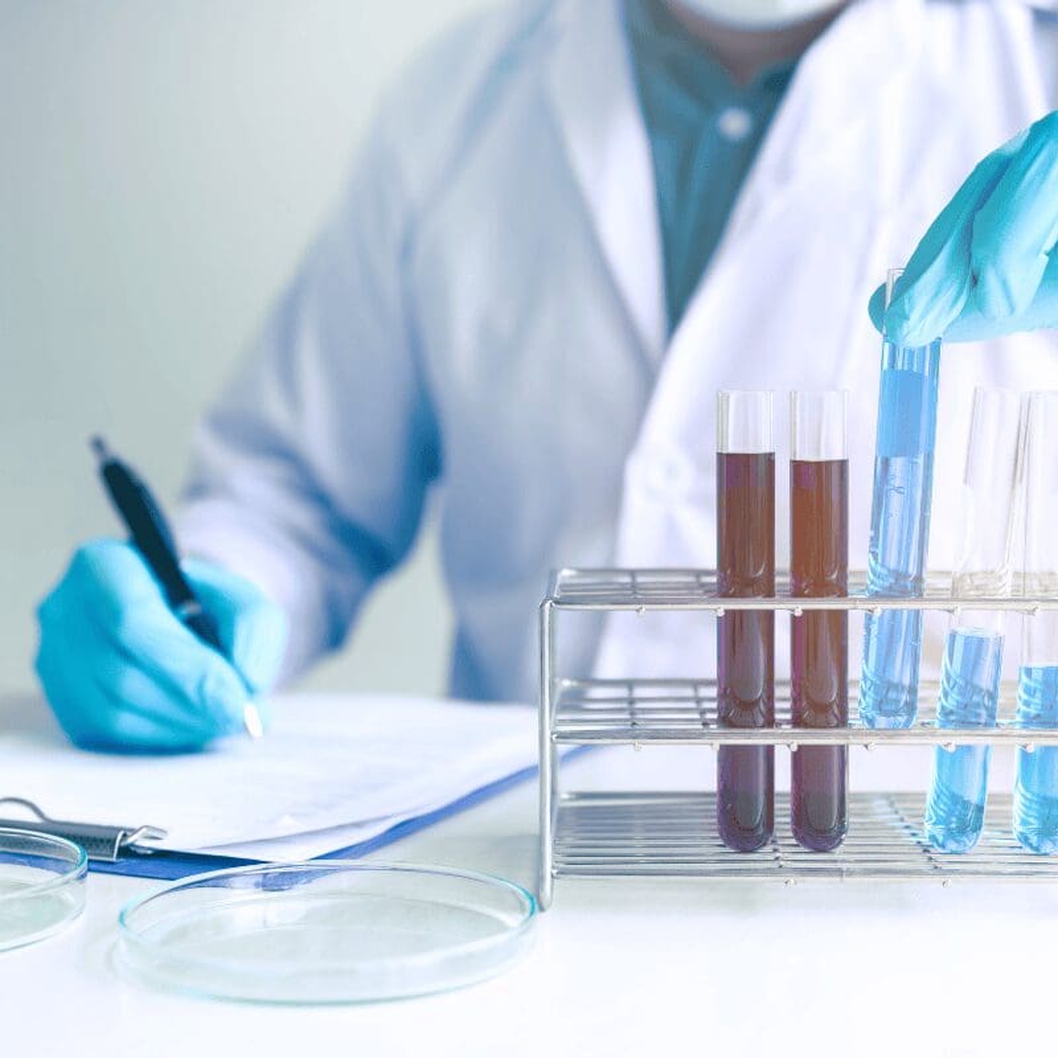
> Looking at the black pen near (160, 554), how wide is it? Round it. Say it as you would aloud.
One centimetre.
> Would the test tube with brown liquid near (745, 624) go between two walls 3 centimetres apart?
Yes.
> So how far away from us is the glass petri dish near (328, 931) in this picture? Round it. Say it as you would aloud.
Fifty-two centimetres.
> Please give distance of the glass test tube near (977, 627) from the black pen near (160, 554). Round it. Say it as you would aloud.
Thirty-five centimetres.
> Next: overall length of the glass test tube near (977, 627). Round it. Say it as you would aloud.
Twelve centimetres.
